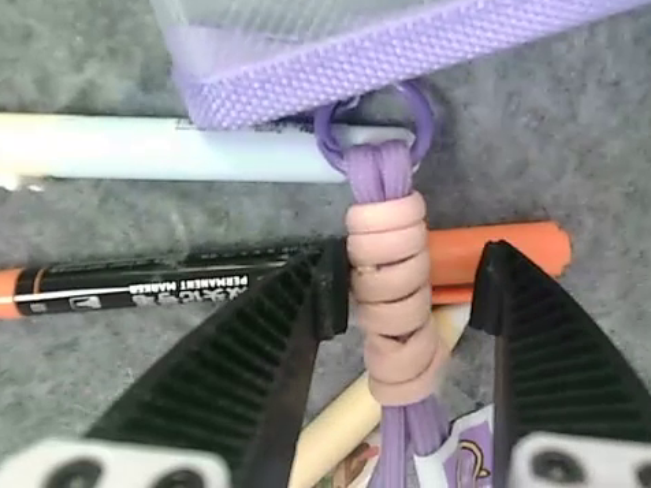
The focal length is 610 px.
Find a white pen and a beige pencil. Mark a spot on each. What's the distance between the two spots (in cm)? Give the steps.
White pen: at (19, 149), depth ≈ 11.5 cm
Beige pencil: at (328, 439), depth ≈ 14.1 cm
Offset across the image ≈ 8.5 cm
Depth offset = 14.1 - 11.5 = 2.6 cm
Distance = √(offset across the image² + depth offset²) = √(8.5² + 2.6²) = 8.9 cm
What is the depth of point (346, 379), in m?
0.15
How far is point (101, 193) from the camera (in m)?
0.13
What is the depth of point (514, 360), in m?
0.09
